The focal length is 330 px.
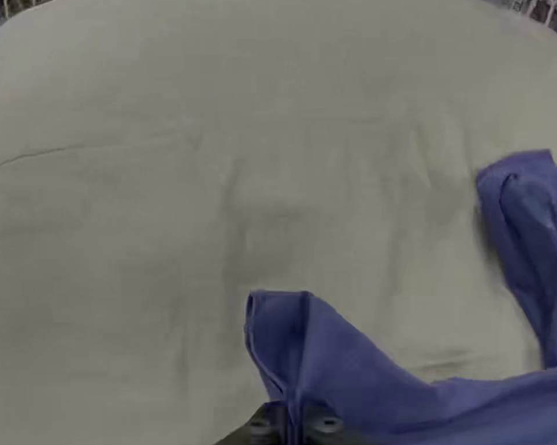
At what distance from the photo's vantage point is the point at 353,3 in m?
0.584

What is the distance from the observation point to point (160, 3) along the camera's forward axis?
0.592 m

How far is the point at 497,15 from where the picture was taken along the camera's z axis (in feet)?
2.441

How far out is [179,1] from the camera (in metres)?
0.589

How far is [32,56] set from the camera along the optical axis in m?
0.483

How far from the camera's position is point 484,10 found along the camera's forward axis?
0.741 metres
